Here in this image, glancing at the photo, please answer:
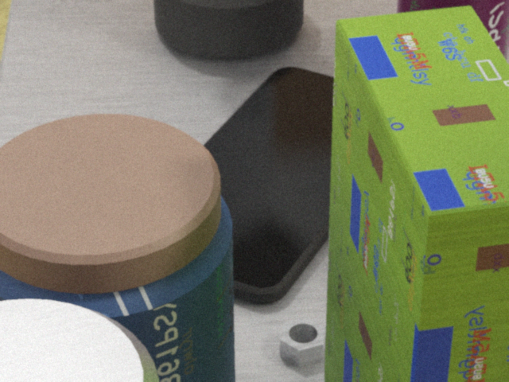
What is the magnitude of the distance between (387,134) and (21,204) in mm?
123

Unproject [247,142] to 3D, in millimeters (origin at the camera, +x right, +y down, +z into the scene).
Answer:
(-3, -22, 606)

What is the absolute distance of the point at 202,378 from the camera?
44.0 cm

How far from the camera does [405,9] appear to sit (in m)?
0.629

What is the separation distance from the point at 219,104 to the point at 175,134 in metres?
0.202

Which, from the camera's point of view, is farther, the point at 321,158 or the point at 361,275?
the point at 321,158

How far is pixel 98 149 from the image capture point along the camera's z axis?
0.439 metres

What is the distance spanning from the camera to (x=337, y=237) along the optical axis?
433 millimetres

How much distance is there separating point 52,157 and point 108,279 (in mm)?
55

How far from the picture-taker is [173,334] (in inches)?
16.47

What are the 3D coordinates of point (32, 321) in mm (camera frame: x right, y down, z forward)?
(-59, 34, 363)

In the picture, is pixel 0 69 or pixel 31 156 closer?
pixel 31 156

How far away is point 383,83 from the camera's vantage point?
370 millimetres

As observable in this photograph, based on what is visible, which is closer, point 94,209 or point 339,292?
point 94,209

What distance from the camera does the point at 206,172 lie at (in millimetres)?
428

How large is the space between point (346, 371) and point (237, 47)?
0.854 ft

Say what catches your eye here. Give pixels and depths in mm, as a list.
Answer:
- jar [124, 235]: 404 mm

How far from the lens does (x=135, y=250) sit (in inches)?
15.70
